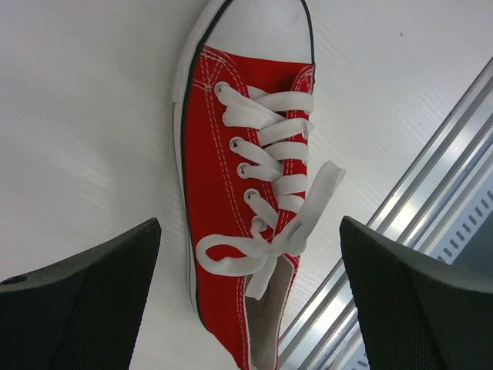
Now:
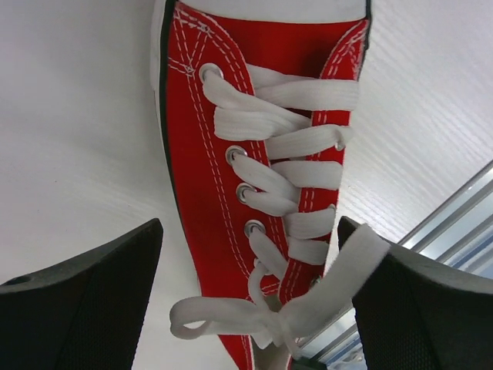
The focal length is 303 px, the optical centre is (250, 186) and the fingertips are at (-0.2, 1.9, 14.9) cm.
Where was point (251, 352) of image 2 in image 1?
[246, 323]
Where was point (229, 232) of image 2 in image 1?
[231, 201]
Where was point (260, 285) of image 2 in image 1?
[260, 234]
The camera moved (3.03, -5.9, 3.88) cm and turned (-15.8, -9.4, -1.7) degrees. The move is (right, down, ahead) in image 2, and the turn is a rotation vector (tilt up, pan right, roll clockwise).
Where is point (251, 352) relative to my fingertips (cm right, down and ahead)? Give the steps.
Same point in image 1: (246, 323)
Lens distortion: small
Without the rotation = (246, 323) rotated by (15.8, 9.4, 1.7) degrees = (292, 233)
Shift in y = 233 − 352 = -119 px
Pixels from centre = 233 − 186 = 47 px
Depth = (focal length × move down − pixels from centre × move ahead) ÷ shift = (303 × (-5.9) − 47 × 3.88) ÷ (-119) = (-1787.7 − 182.36) ÷ (-119) = -1970.06 ÷ (-119) = 16.6 cm
Right of the camera = (x − centre x) × depth ÷ focal length = (251 − 250) × 16.6 ÷ 303 = 0.1 cm
Down from the camera = (y − centre y) × depth ÷ focal length = (352 − 186) × 16.6 ÷ 303 = 9.1 cm
Offset = (right, down, depth) − fingertips = (0.1, 9.1, 16.6) − (-0.2, 1.9, 14.9) = (0.3, 7.2, 1.7) cm
Is that point where the fingertips would close? no
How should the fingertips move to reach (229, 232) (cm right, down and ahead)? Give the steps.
Same point in image 1: (231, 201)
Lens distortion: small
Without the rotation = (231, 201) rotated by (15.8, 9.4, 1.7) degrees = (282, 116)
Shift in y = 116 − 232 = -116 px
Pixels from centre = 116 − 186 = -70 px
Depth = (focal length × move down − pixels from centre × move ahead) ÷ shift = (303 × (-5.9) − (-70) × 3.88) ÷ (-116) = (-1787.7 − (-271.6)) ÷ (-116) = -1516.1 ÷ (-116) = 13.1 cm
Right of the camera = (x − centre x) × depth ÷ focal length = (229 − 250) × 13.1 ÷ 303 = -0.9 cm
Down from the camera = (y − centre y) × depth ÷ focal length = (232 − 186) × 13.1 ÷ 303 = 2.0 cm
Offset = (right, down, depth) − fingertips = (-0.9, 2.0, 13.1) − (-0.2, 1.9, 14.9) = (-0.7, 0.1, -1.8) cm
Is that point where the fingertips would close? maybe
